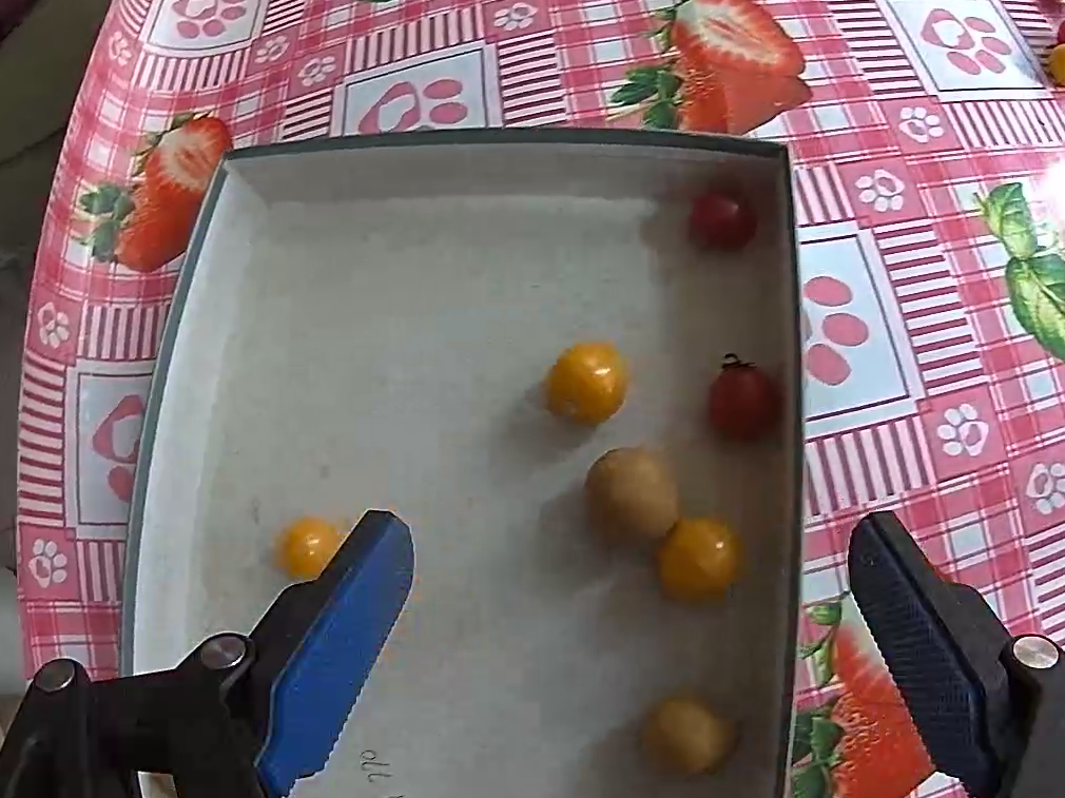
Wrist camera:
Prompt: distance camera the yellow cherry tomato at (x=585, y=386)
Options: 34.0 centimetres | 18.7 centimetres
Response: 18.7 centimetres

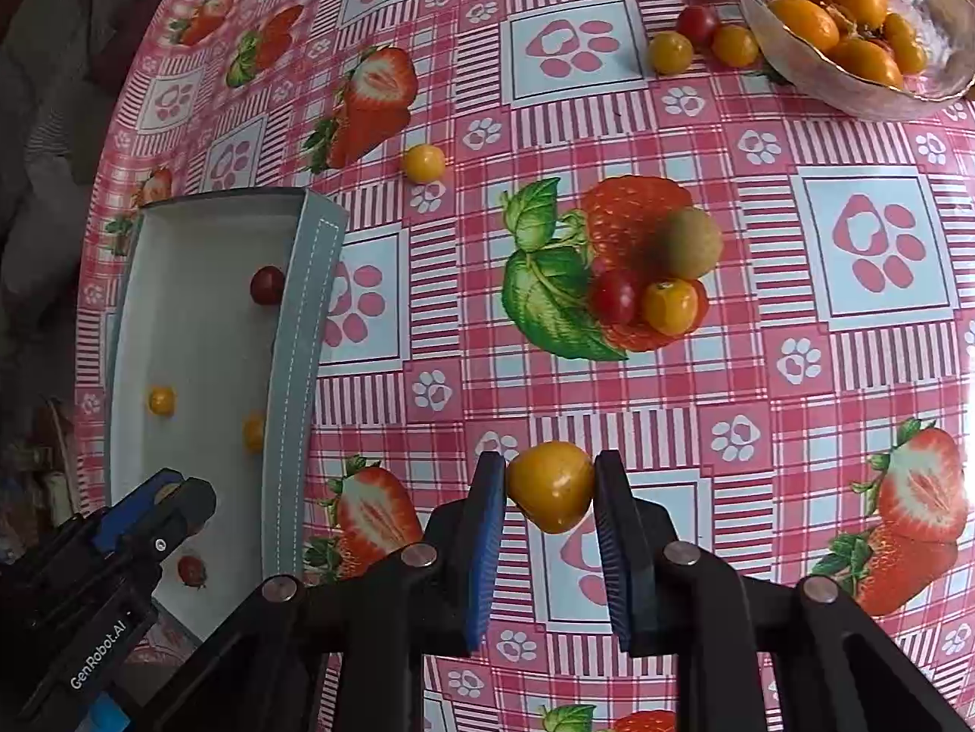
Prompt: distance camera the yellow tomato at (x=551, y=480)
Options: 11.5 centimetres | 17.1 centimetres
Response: 11.5 centimetres

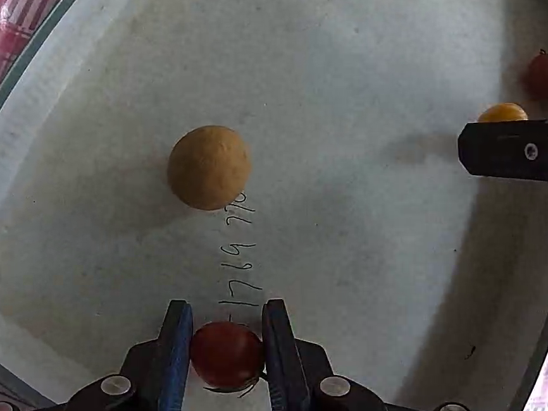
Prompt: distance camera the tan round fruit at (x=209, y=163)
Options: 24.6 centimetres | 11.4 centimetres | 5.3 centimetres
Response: 11.4 centimetres

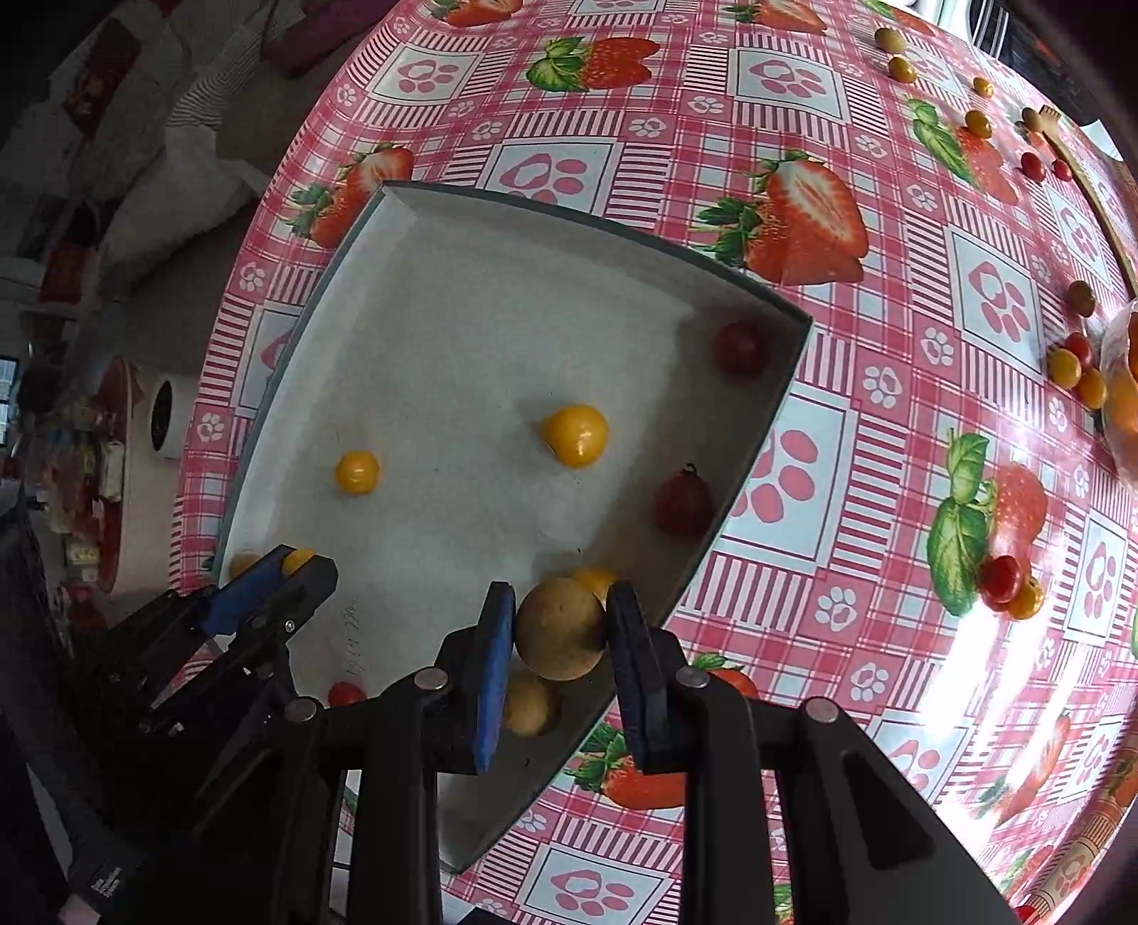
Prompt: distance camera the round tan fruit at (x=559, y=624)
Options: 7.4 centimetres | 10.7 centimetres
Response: 10.7 centimetres

